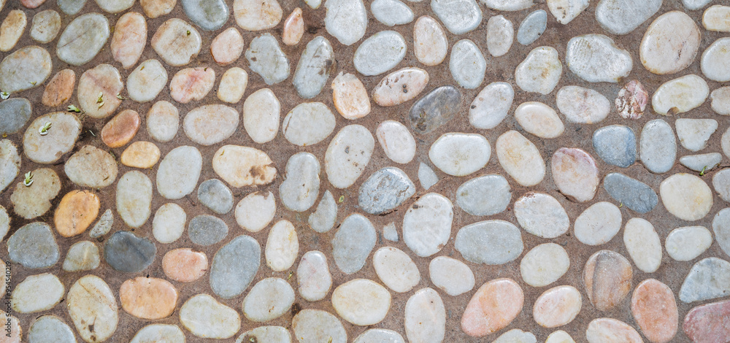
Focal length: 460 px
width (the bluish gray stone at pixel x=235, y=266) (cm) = 3.5
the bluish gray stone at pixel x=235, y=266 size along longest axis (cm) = 5.3
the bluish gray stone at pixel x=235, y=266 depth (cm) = 36.7
